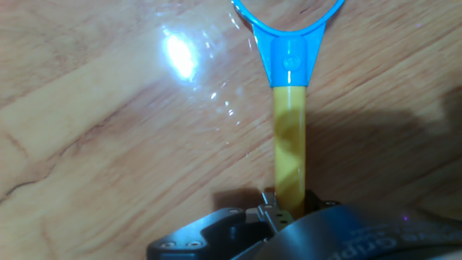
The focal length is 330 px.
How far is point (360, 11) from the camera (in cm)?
21.5
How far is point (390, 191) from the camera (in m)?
0.233
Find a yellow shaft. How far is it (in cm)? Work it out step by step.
Pixel: (289, 94)
Edges: (274, 153), (304, 153)
Size in the image = 304 - 274 = 30 px
Real size ≈ 1.6 cm
Distance = focal length * real size / size in the image = 330 * 1.6 / 30 = 17.6 cm
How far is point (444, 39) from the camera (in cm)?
21.7
